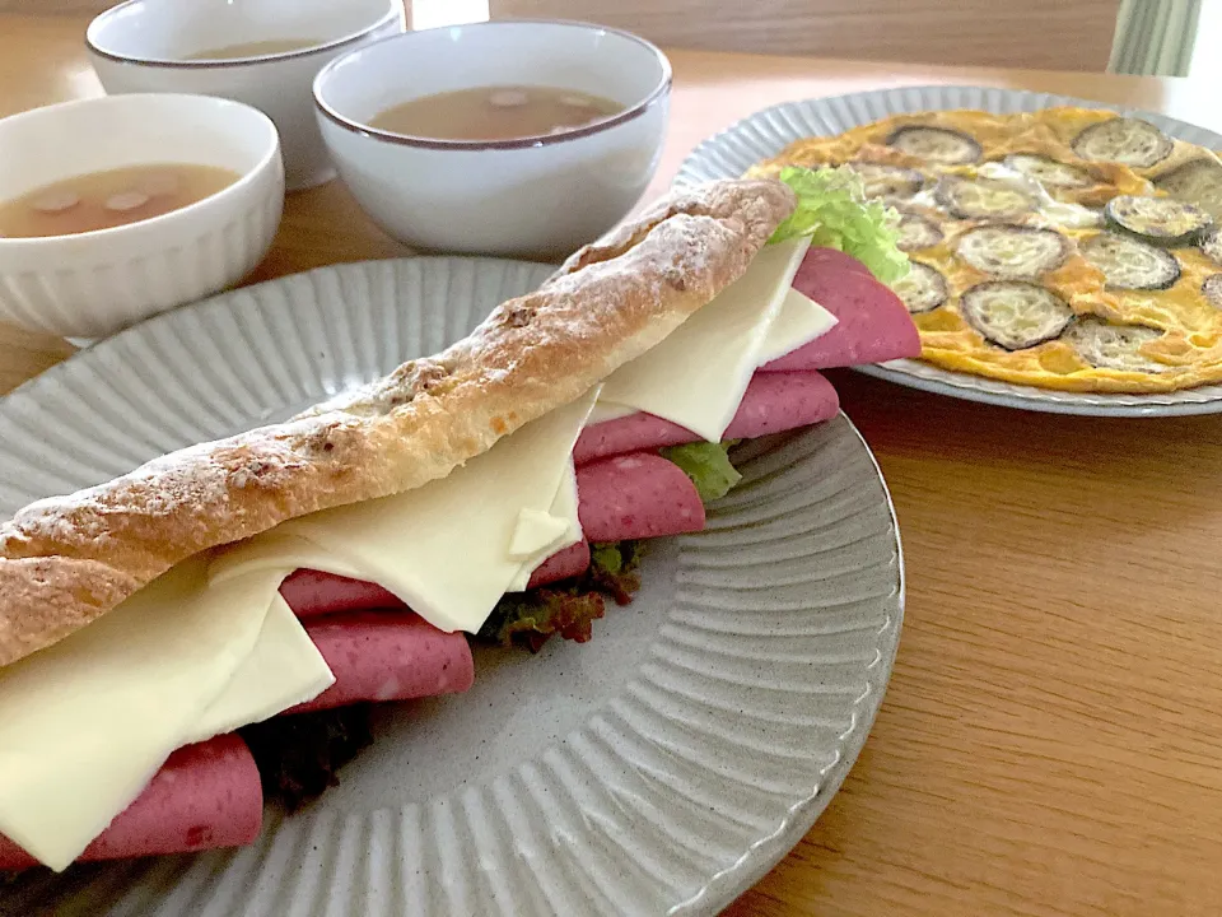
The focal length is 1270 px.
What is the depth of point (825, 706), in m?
0.315
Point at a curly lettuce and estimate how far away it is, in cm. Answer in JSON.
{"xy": [843, 219], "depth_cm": 43.0}
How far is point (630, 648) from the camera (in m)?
0.343
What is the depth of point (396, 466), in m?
0.330
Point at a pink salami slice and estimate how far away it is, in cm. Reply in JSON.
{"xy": [372, 595], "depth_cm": 32.8}
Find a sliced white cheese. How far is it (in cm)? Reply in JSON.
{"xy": [444, 527], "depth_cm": 33.3}
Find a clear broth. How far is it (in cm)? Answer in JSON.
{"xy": [497, 113], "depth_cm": 49.4}
